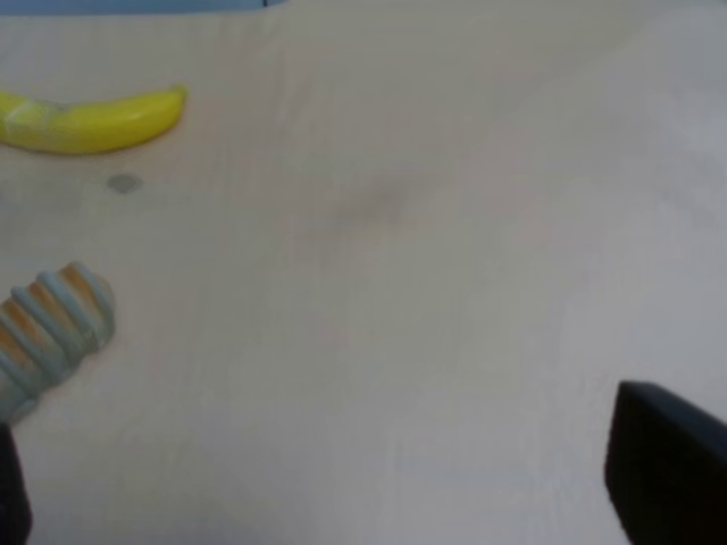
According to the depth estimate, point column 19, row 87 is 568 mm from the camera.
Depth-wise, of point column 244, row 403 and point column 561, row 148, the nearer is point column 244, row 403.
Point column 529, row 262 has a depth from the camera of 465 mm.
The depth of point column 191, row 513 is 372 mm.
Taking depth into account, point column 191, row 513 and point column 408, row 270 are 199 mm apart.
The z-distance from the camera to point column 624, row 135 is 533 mm.
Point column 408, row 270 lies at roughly 462 mm from the camera.
